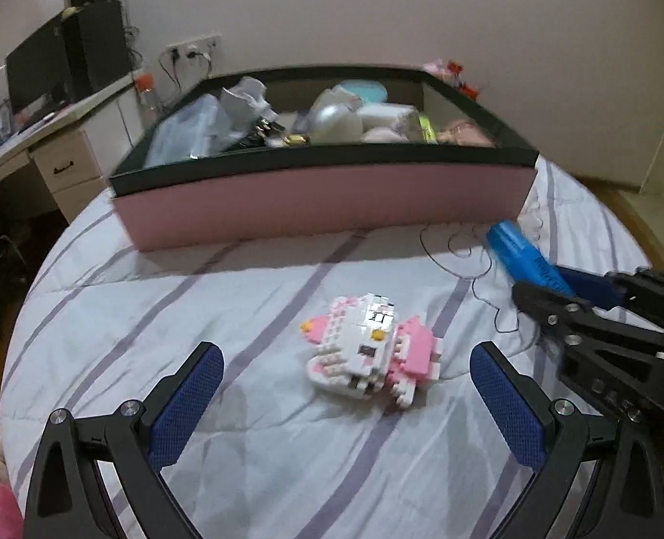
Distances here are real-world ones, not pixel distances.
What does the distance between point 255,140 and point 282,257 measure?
3.25 inches

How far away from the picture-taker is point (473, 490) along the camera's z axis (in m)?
0.08

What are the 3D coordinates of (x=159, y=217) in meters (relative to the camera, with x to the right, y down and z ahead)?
(-0.104, -0.030, 0.156)

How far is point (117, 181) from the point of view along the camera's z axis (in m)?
0.14

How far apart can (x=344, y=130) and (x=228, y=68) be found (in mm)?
1155

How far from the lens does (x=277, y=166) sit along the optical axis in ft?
0.48

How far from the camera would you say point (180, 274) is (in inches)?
6.26

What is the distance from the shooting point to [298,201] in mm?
162

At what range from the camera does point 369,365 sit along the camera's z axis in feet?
0.34

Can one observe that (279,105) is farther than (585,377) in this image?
Yes

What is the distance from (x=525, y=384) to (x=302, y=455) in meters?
0.08

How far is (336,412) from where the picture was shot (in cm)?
11.1

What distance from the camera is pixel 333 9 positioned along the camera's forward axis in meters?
0.84

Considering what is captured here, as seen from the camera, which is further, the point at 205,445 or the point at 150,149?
the point at 150,149

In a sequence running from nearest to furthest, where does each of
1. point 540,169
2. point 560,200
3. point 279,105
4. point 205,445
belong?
point 205,445 < point 560,200 < point 540,169 < point 279,105

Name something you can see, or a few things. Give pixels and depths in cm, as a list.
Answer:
- pink box (322,196): 16.1 cm

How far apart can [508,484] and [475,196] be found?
16.3 cm

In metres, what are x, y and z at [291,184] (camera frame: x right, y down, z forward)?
(-0.021, -0.045, 0.152)
